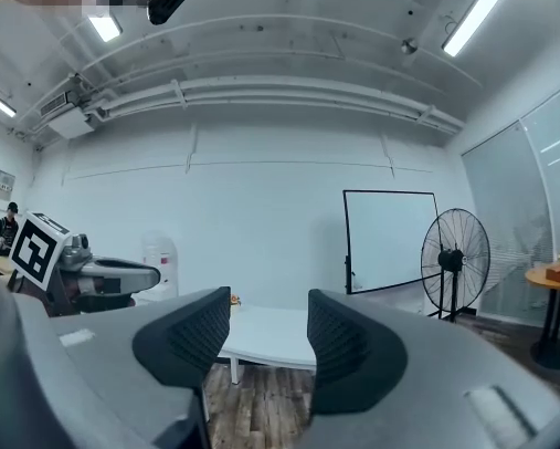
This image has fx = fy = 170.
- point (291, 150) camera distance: 6 feet.
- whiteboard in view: Yes.
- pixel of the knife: Not in the image.
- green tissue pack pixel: Not in view.
